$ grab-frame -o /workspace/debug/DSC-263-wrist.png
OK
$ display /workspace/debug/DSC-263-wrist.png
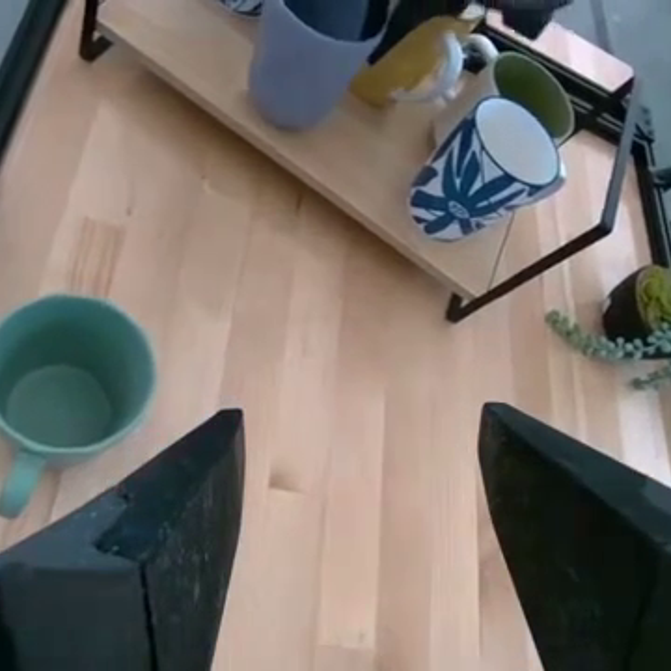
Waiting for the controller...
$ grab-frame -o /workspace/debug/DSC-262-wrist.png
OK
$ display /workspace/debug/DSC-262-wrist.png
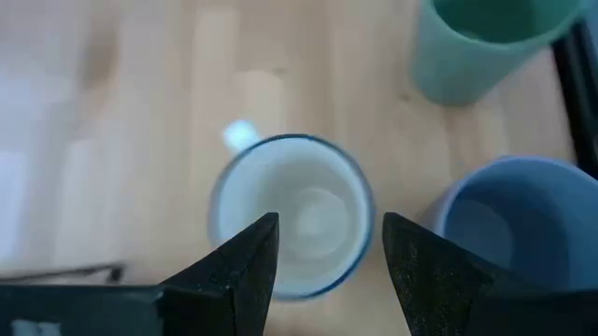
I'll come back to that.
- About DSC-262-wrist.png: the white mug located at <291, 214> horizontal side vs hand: left
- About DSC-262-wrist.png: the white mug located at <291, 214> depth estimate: 11 inches
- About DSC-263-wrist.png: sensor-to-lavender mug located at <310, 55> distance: 17 inches
